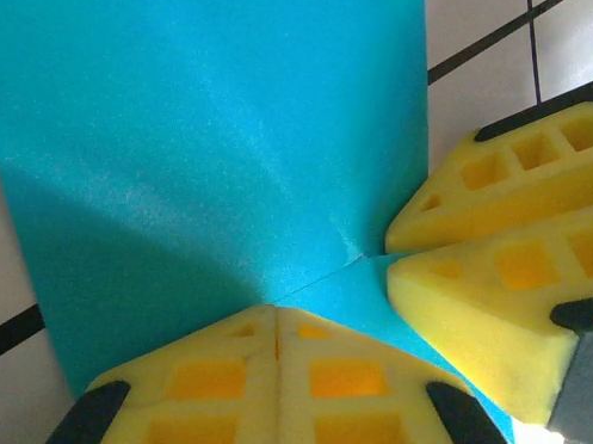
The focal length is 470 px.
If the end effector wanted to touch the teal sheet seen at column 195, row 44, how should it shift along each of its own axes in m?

left by 0.013, up by 0.054, forward by 0.011

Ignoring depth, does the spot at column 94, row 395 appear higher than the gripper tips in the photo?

no

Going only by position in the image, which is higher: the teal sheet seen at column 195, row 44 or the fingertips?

the teal sheet seen at column 195, row 44

